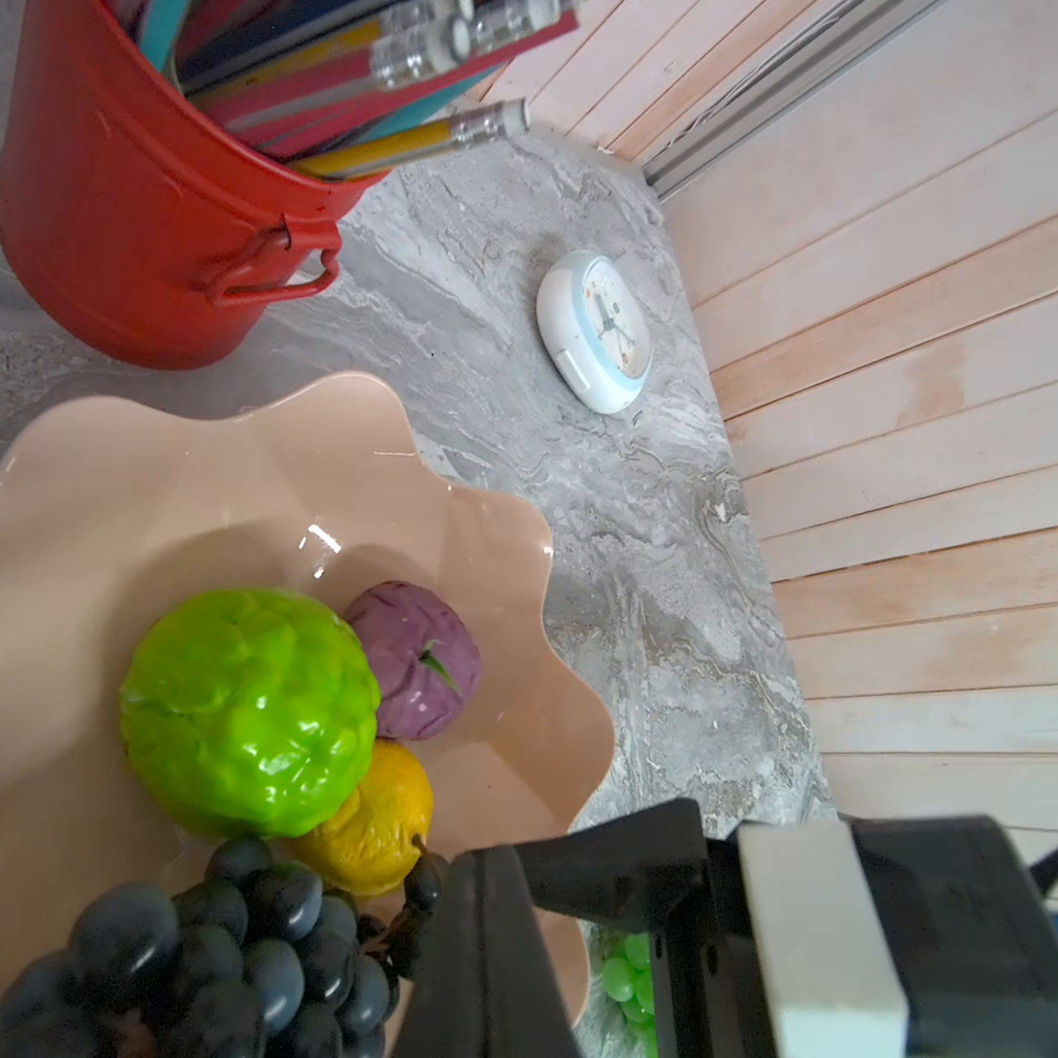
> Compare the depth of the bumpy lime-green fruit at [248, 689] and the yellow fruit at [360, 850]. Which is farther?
the yellow fruit
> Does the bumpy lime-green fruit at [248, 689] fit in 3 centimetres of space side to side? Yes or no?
no
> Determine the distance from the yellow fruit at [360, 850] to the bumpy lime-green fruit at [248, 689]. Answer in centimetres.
6.9 centimetres
